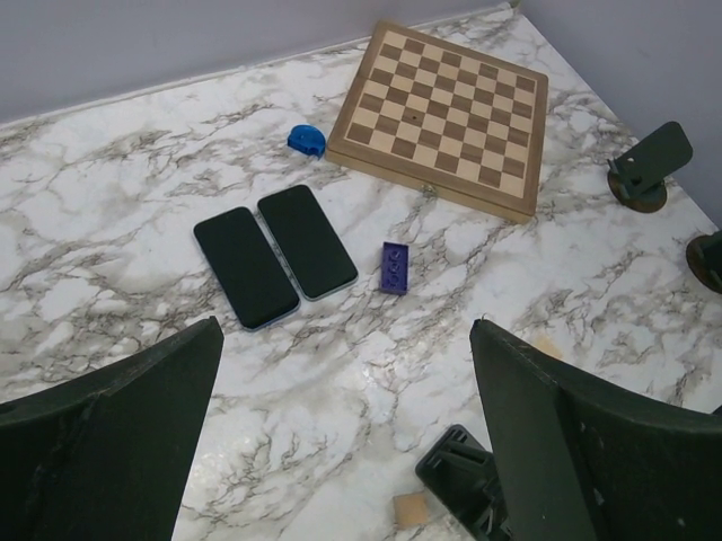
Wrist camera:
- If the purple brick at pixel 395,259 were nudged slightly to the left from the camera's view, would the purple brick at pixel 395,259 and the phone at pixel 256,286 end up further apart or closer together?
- closer together
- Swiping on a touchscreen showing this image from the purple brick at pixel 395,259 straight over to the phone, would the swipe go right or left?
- left
